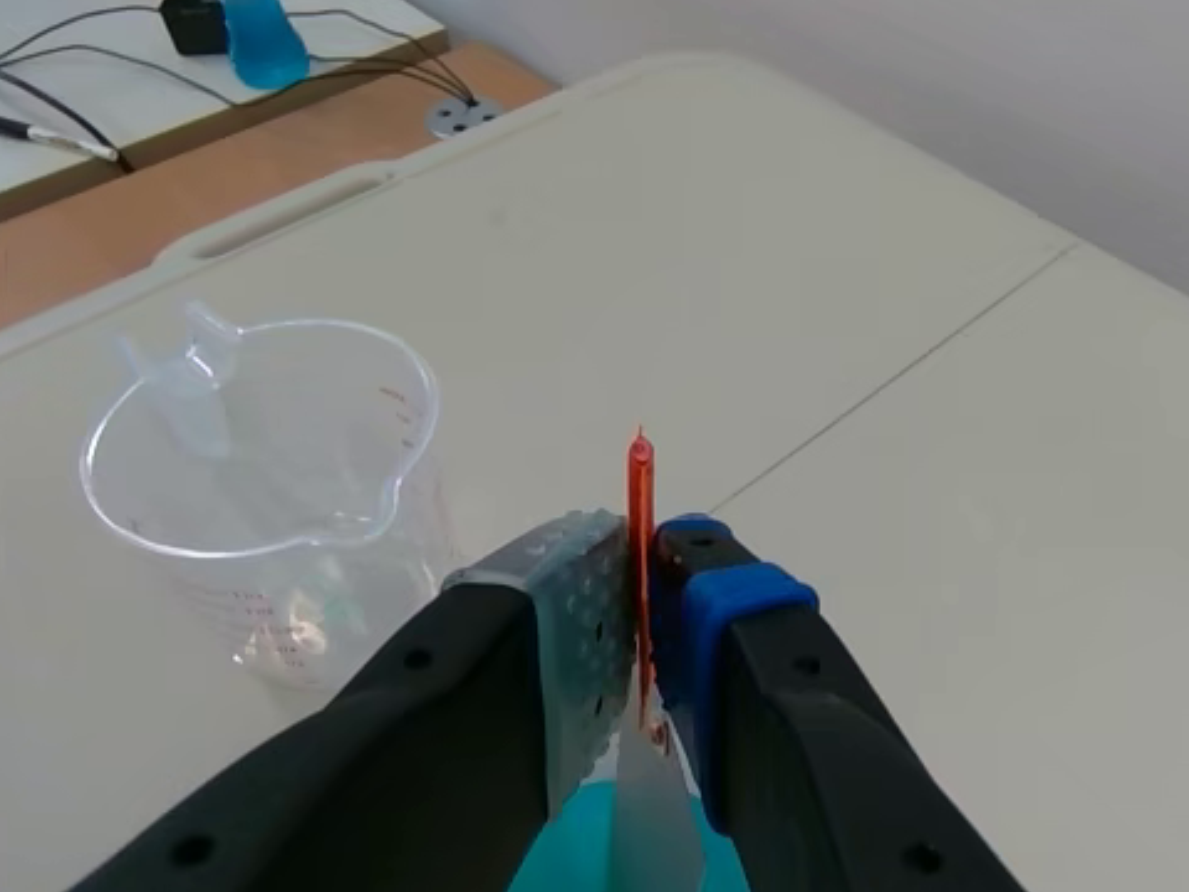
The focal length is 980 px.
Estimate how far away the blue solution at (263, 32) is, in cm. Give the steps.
True size ≈ 5.9 cm
Edges: (229, 44), (290, 24)
Size in the image = √((290 - 229)² + (44 - 24)²) = 64 px
Depth = focal length · true size / size in the image = 980 · 5.9 / 64 = 90.3 cm
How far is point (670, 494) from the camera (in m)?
0.375
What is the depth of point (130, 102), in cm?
88.2
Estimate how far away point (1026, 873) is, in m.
0.295
